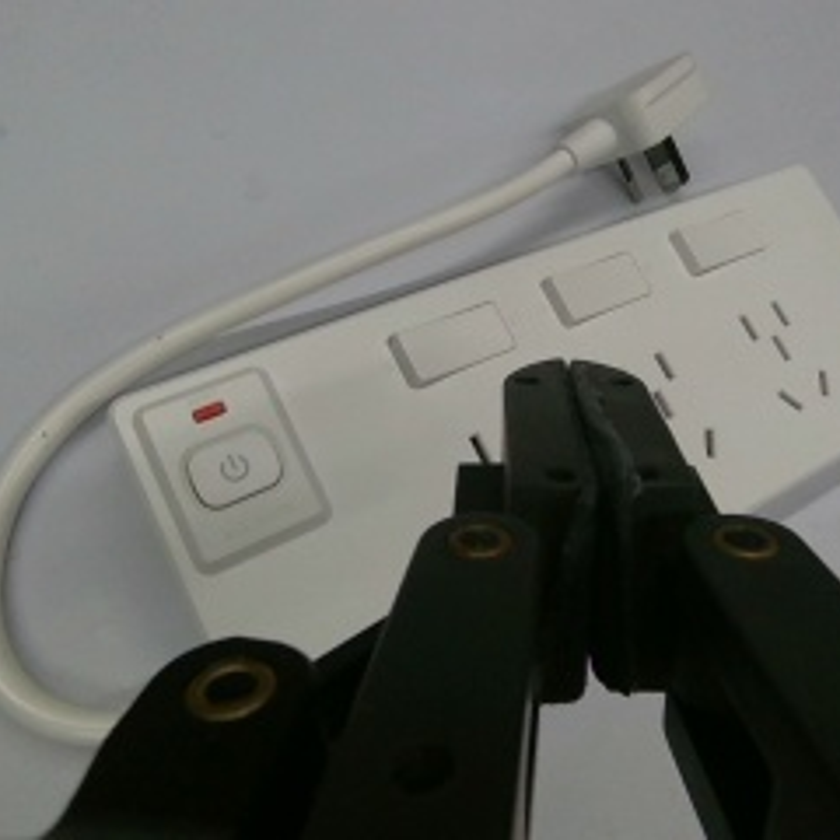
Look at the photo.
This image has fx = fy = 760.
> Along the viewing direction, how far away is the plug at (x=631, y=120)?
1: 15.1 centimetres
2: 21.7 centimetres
2
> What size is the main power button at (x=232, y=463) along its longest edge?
1.8 centimetres
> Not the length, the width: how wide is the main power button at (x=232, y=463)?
1.3 centimetres
